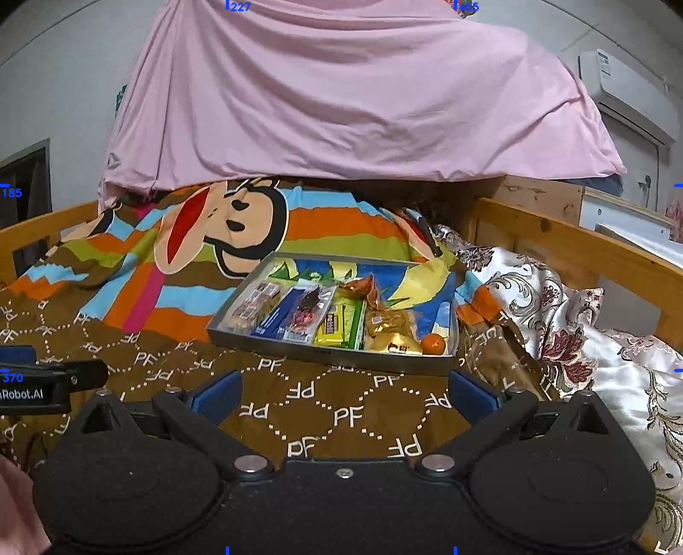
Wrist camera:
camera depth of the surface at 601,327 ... 32 cm
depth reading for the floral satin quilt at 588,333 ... 25 cm
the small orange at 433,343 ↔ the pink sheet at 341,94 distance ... 65 cm
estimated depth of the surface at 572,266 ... 41 cm
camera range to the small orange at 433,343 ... 39 cm
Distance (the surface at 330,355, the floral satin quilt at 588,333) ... 30 cm
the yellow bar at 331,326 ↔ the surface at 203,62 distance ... 98 cm
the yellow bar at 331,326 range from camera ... 45 cm
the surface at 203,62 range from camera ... 77 cm
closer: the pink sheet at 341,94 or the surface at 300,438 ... The surface at 300,438
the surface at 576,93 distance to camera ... 58 cm
